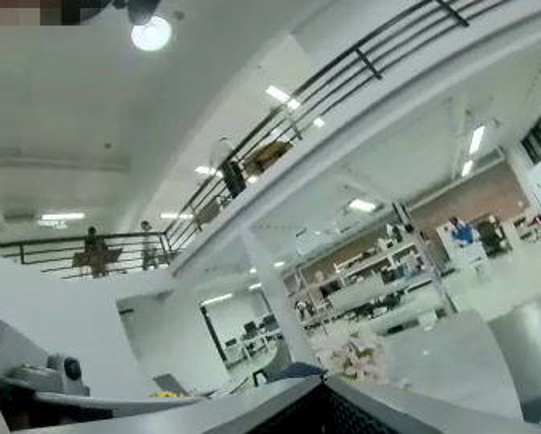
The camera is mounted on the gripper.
Operator: depth from camera for the point at (106,327)
A) 169cm
B) 117cm
C) 245cm
Robot: C)
Operator: Which object lies further away from the lens, the point at (112,319) or the point at (511,386)?
A) the point at (112,319)
B) the point at (511,386)
Robot: A)
Operator: camera to the point at (176,58) distance pls
A) 185cm
B) 122cm
C) 427cm
D) 282cm
Robot: C)
Operator: Tell me if the point at (111,160) is beyond 1000cm from the camera.
A) No
B) Yes
Robot: A)
Operator: Tell me the distance from the viewpoint to the point at (253,261).
A) 216cm
B) 130cm
C) 360cm
D) 78cm
Robot: C)
